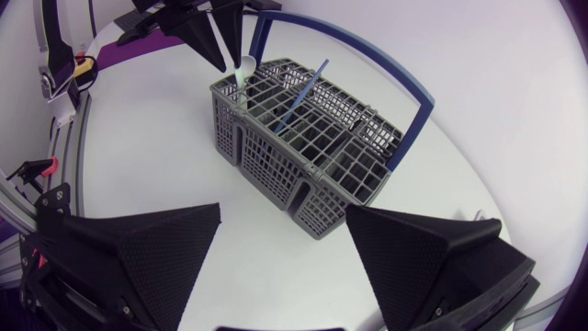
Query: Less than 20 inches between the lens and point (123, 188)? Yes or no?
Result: yes
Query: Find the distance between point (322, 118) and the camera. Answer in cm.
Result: 22.9 centimeters
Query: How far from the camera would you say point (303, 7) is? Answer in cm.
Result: 83.8 centimeters
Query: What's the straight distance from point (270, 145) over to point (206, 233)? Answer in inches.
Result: 5.4 inches
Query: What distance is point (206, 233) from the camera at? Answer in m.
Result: 0.084 meters
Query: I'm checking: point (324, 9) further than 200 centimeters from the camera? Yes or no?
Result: no
